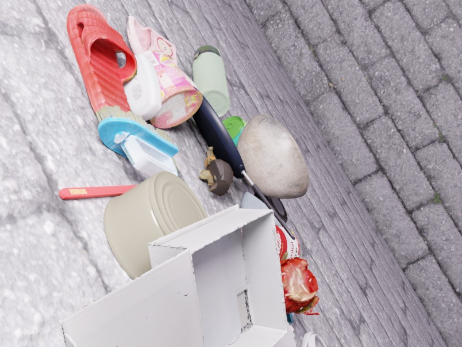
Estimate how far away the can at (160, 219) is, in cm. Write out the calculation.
Edges: (110, 250), (191, 189)
True size across the view ≈ 12.3 cm
Size in the image = √((191 - 110)² + (250 - 189)²) = 101 px
Focal length ≈ 530 px
Distance = focal length · true size / size in the image = 530 · 12.3 / 101 = 64.5 cm
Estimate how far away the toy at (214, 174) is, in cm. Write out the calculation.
Edges: (211, 146), (222, 195)
True size across the view ≈ 9.0 cm
Size in the image = √((222 - 211)² + (195 - 146)²) = 50 px
Distance = focal length · true size / size in the image = 530 · 9.0 / 50 = 95.4 cm
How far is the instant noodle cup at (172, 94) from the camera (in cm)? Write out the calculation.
Edges: (162, 52), (162, 129)
True size across the view ≈ 13.1 cm
Size in the image = 129 - 52 = 77 px
Distance = focal length · true size / size in the image = 530 · 13.1 / 77 = 90.2 cm
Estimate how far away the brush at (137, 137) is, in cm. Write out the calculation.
Edges: (96, 112), (178, 174)
True size across the view ≈ 14.1 cm
Size in the image = √((178 - 96)² + (174 - 112)²) = 103 px
Distance = focal length · true size / size in the image = 530 · 14.1 / 103 = 72.6 cm
